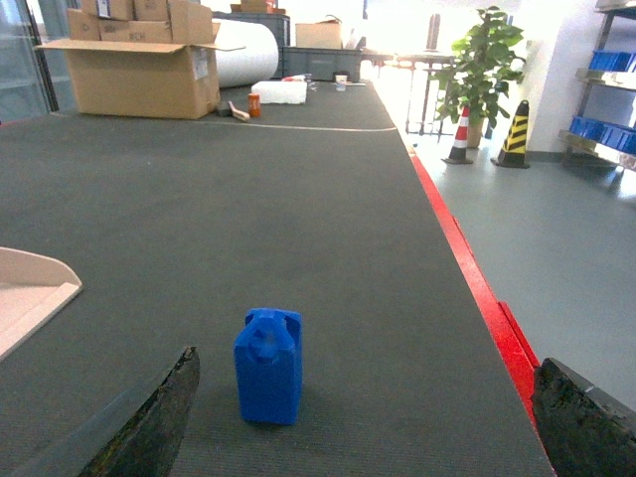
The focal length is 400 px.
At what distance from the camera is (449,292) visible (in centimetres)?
51.1

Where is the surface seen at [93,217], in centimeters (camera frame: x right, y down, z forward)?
(-40.4, -5.1, 69.2)

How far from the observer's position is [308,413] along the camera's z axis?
0.331 m

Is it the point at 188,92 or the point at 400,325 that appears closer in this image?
the point at 400,325

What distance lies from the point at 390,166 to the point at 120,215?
2.070 feet

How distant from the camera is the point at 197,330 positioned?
1.401ft

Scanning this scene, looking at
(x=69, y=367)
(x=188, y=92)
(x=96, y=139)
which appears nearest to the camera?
(x=69, y=367)

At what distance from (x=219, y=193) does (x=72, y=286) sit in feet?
1.254

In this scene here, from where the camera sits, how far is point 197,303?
47.1cm

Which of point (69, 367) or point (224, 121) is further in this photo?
point (224, 121)

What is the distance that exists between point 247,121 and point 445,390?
1.305m

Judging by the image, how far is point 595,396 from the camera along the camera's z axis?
3.20 inches

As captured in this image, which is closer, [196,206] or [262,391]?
[262,391]

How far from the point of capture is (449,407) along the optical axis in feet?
1.125

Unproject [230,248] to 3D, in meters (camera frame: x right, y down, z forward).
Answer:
(-0.143, 0.004, 0.600)

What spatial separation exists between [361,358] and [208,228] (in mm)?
385

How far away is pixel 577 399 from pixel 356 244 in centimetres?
54.8

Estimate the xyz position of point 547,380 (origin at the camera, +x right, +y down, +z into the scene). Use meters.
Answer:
(0.051, 0.031, 0.091)

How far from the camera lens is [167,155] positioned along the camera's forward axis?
1040mm

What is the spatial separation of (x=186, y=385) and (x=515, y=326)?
440 mm

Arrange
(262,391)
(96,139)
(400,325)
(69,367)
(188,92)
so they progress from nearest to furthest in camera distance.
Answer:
(262,391), (69,367), (400,325), (96,139), (188,92)

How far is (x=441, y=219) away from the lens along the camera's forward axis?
74.0 centimetres

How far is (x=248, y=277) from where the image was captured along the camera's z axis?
52.8 centimetres
